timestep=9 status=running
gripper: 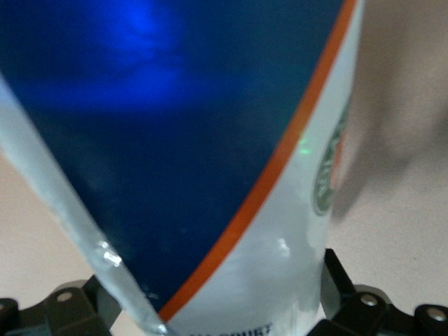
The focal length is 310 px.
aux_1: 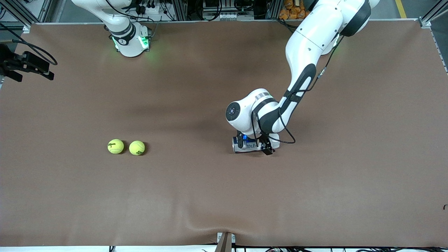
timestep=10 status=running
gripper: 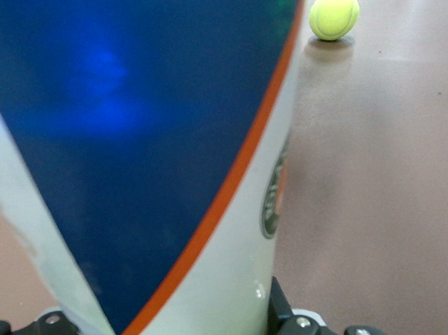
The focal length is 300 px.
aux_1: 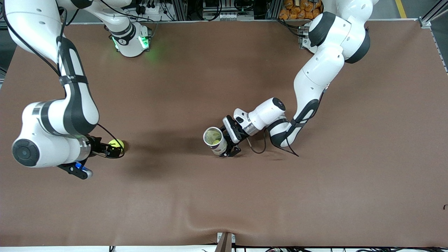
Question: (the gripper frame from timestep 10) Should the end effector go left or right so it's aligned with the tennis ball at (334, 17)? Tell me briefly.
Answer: From what I can see, right.

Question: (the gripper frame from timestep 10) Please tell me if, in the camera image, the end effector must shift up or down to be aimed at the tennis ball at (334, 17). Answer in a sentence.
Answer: I'd say up.

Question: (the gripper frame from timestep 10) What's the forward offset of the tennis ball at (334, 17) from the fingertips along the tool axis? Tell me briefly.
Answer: Close to 28.0 cm.

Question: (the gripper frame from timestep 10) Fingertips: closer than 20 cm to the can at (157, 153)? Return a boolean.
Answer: true

